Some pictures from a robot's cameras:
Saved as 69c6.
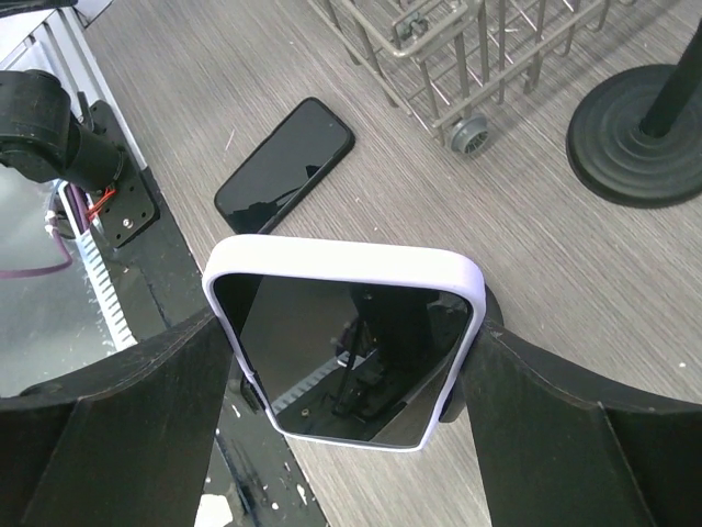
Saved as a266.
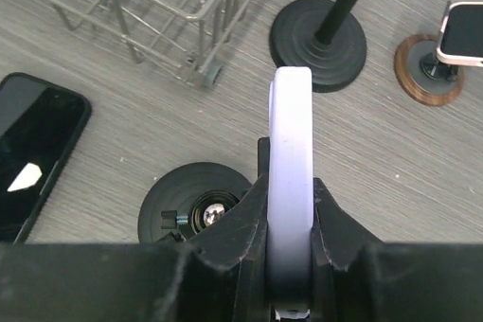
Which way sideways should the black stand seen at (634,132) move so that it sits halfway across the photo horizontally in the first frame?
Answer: left
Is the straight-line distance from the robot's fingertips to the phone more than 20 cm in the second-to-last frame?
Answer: yes
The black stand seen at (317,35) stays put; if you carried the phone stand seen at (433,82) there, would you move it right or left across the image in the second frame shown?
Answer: left
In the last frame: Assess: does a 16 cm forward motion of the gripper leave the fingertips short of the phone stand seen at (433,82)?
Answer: yes
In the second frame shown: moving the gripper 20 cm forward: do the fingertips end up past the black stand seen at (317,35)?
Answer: no
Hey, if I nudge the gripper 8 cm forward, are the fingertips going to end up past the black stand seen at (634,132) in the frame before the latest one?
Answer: no
